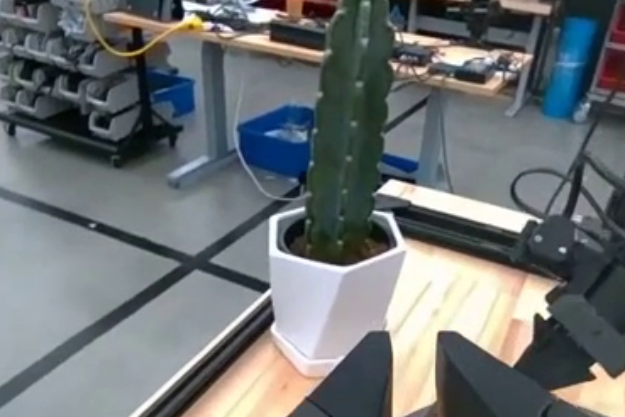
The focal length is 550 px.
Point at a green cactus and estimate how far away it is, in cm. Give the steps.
Position in the image: (354, 73)
Opposite edges: (316, 111), (385, 120)
Apparent size = √((385 - 316)² + (120 - 111)²) = 70 px
Actual size ≈ 5.8 cm
Distance from the camera = focal length · actual size / apparent size = 550 · 5.8 / 70 = 45.6 cm
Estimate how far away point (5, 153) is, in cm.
295.6
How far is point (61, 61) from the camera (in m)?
2.729
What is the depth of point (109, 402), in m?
1.585
